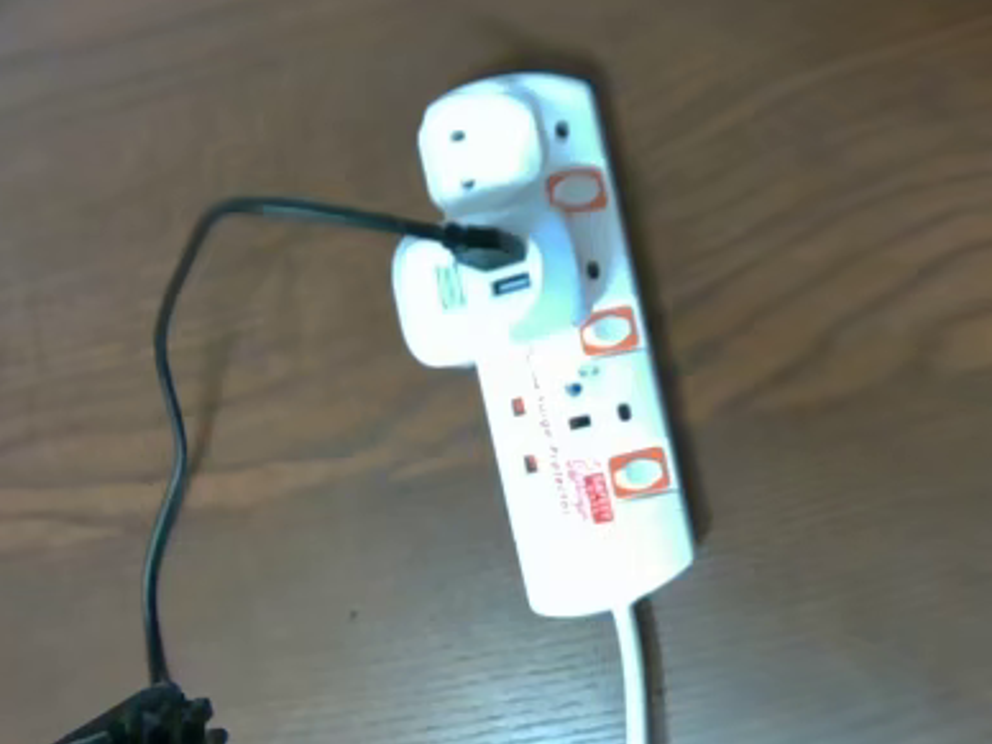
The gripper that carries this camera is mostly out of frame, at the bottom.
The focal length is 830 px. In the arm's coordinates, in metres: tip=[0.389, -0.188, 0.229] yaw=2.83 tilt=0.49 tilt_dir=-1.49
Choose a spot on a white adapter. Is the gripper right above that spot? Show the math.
White adapter: pixel (535, 320)
Spot straight below the gripper: (708, 527)
Gap right in the image ≈ -0.056 m
Gap up in the image ≈ 0.075 m
Image right, in the arm's axes = (cos(yaw), sin(yaw)) = (cos(2.83), sin(2.83)) = (-0.952, 0.307)
Image up, in the arm's axes = (-sin(yaw), cos(yaw)) = (-0.307, -0.952)
Move = gap right × image right + gap up × image up = -0.056 × (-0.952, 0.307) + 0.075 × (-0.307, -0.952) = (0.030, -0.089) m
Target = tip + move = (0.389, -0.188) + (0.030, -0.089) = (0.419, -0.277) m
Length of the move = √(0.030² + (-0.089)²) = 0.094 m
Lined up (within 0.02 m)? 0.094 ≥ 0.02, so no
